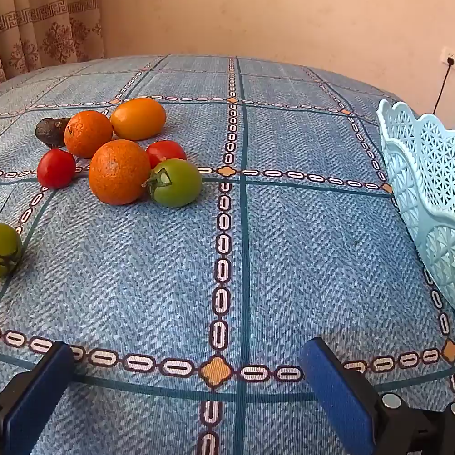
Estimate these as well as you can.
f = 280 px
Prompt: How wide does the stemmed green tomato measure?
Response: 29 mm

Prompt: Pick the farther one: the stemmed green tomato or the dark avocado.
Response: the dark avocado

